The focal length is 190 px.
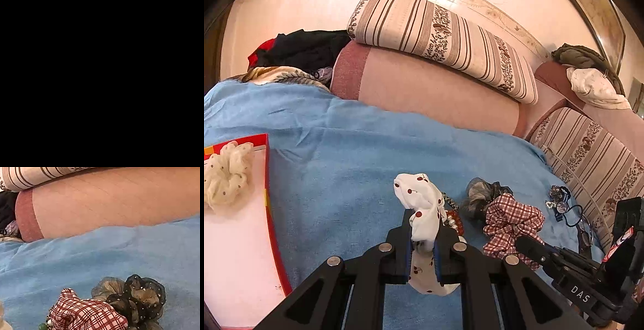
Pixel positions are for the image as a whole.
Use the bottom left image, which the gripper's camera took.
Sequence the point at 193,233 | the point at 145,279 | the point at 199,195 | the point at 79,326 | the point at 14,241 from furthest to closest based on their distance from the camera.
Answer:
the point at 14,241
the point at 199,195
the point at 193,233
the point at 145,279
the point at 79,326

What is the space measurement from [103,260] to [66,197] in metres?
0.28

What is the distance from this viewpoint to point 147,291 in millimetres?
184

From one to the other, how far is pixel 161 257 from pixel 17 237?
1.701 feet

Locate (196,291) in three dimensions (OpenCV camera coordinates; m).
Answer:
(0.139, 0.050, 0.235)

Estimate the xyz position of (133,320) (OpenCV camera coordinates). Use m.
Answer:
(0.034, 0.066, 0.164)

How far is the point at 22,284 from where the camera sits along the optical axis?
33.5 centimetres

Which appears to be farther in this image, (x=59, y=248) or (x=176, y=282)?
(x=59, y=248)

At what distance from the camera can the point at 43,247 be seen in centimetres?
49.0

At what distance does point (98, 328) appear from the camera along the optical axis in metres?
0.11

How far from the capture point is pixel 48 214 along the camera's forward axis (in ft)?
1.81

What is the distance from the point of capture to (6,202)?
0.68 metres

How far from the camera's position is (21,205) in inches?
22.98

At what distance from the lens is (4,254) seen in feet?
1.71

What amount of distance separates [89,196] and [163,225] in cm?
21.7

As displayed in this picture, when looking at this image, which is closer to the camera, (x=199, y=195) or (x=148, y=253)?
(x=148, y=253)

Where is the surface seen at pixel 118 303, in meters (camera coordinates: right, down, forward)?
(0.017, 0.049, 0.165)

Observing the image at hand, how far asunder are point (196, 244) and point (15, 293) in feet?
1.21

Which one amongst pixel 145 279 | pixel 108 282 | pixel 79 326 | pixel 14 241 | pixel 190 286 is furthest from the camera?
pixel 14 241

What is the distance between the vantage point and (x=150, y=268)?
29.9 centimetres

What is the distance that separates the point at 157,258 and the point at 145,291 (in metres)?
0.15

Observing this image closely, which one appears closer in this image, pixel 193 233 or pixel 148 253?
pixel 148 253
